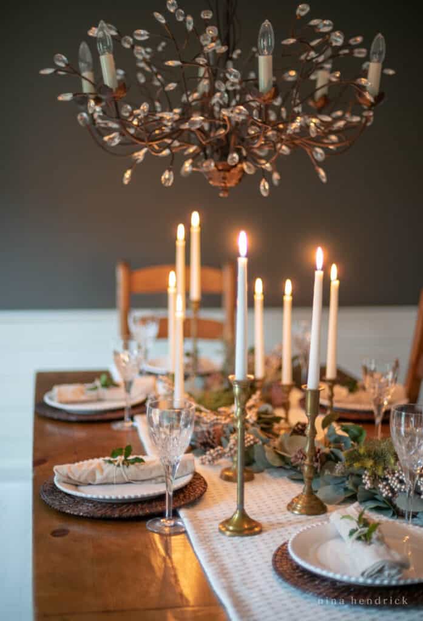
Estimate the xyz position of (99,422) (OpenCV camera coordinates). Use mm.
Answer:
(-288, 288, 2029)

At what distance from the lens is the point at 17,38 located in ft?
11.4

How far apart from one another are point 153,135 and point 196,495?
0.92 meters

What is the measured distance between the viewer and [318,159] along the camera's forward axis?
73.9 inches

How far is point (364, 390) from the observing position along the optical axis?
7.41 ft

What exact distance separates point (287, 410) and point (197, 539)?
0.61m

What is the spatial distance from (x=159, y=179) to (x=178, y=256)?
4.99 feet

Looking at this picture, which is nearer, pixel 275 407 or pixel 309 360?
pixel 309 360

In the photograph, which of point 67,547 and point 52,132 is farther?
point 52,132

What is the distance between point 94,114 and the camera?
1.87m

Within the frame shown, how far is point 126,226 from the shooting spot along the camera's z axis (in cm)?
369

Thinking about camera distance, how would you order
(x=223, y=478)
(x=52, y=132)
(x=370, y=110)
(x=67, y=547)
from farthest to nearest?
(x=52, y=132) → (x=370, y=110) → (x=223, y=478) → (x=67, y=547)

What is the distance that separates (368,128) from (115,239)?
131 cm

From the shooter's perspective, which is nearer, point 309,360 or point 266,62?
point 309,360

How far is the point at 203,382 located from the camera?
2.32 metres

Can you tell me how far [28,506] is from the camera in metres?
2.62

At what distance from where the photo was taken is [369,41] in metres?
3.65

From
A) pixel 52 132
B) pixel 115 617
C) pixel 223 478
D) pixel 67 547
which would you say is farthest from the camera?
pixel 52 132

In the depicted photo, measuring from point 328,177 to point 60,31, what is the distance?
1.39 m

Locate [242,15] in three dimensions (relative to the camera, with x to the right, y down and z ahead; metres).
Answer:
(0.14, -1.33, 3.56)

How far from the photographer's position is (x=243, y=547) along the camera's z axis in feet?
4.05

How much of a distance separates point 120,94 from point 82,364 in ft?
7.06

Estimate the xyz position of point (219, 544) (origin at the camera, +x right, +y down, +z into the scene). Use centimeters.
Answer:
(1, 37, 124)
